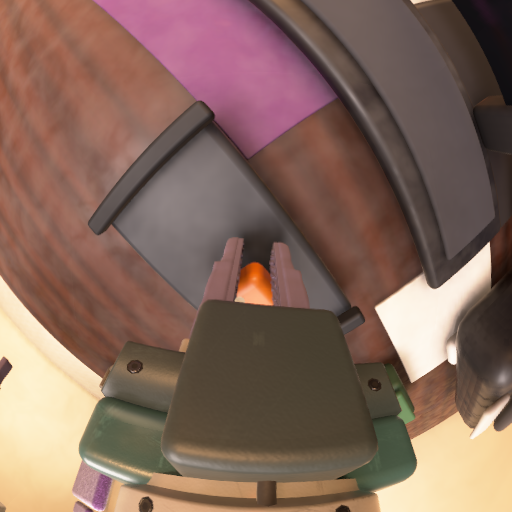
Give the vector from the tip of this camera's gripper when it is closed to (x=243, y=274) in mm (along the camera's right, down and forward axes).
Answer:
(-9, 16, -19)

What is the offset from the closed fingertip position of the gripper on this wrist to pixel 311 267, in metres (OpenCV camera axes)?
(0.044, 0.013, 0.019)

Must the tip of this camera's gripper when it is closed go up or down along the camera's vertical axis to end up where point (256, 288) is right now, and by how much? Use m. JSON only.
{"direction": "down", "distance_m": 0.024}

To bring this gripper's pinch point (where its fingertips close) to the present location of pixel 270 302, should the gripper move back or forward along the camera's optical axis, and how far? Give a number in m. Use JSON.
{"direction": "back", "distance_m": 0.020}

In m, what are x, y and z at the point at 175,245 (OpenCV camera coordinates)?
(-0.064, -0.008, 0.178)

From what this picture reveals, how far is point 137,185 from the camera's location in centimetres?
14.2

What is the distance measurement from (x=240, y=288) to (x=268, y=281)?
18 millimetres

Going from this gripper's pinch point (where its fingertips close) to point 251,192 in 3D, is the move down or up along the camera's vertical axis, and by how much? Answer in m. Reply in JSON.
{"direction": "up", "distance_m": 0.041}

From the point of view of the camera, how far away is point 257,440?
0.078 ft

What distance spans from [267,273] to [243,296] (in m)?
0.023

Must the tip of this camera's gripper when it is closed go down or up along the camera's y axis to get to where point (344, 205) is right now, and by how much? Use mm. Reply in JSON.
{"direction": "up", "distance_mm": 42}

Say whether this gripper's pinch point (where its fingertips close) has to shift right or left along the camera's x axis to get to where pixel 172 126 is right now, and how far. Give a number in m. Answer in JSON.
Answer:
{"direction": "left", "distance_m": 0.053}

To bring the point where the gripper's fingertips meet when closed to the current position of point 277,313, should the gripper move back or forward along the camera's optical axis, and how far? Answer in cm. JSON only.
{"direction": "back", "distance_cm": 12.1}

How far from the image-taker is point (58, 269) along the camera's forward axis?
0.740ft

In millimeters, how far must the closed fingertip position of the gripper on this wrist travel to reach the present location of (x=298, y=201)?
63

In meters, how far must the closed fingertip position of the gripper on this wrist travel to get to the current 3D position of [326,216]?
0.078

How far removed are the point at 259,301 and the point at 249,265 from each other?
0.025m

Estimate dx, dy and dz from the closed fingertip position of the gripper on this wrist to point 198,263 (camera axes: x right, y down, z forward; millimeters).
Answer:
(-47, 10, 17)

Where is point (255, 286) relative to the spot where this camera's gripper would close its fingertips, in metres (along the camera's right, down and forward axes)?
(-0.001, 0.023, -0.025)

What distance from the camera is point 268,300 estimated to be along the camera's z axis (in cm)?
14.8
